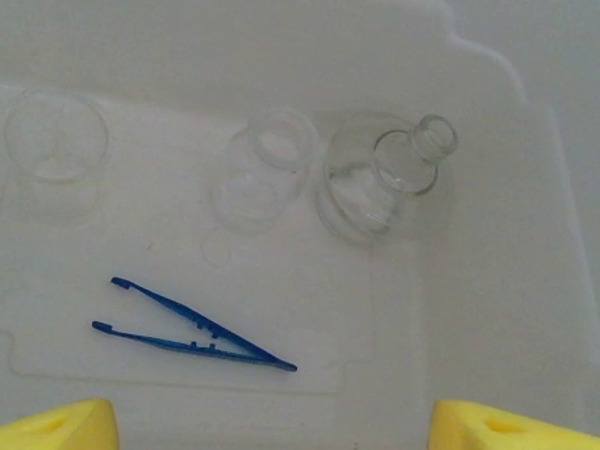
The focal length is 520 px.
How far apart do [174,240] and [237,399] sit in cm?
9.3

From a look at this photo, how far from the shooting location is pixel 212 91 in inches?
12.52

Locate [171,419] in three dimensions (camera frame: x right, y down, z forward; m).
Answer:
(-0.064, 0.097, 0.253)

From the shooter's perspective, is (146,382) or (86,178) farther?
(86,178)

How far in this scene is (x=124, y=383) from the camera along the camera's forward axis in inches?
9.91

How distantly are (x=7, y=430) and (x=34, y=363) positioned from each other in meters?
0.190

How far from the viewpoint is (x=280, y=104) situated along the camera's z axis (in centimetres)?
32.9

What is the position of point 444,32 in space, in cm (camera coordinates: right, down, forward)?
(7.3, -9.8, 26.9)

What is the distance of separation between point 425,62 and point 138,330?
0.209 metres

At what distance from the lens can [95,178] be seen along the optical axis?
285 mm

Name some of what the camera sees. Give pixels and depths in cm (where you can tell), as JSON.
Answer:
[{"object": "clear beaker", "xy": [54, 138]}, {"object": "round clear flask", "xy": [375, 178]}, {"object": "thin dark-blue tweezers", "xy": [238, 340], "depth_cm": 27.9}]

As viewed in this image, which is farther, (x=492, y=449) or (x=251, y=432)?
(x=251, y=432)

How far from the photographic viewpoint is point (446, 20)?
26.4 centimetres

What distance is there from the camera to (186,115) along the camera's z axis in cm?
32.0

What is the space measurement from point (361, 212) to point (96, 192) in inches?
6.17

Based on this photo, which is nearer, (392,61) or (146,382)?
(146,382)

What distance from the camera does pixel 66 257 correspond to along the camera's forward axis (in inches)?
10.39

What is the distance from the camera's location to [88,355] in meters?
0.251
